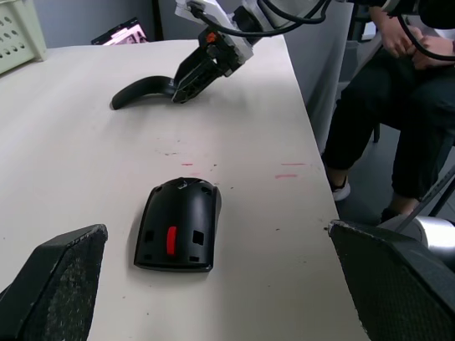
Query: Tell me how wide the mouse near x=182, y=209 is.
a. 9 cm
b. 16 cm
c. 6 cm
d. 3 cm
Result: c
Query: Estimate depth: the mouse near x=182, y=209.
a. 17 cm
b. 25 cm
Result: b
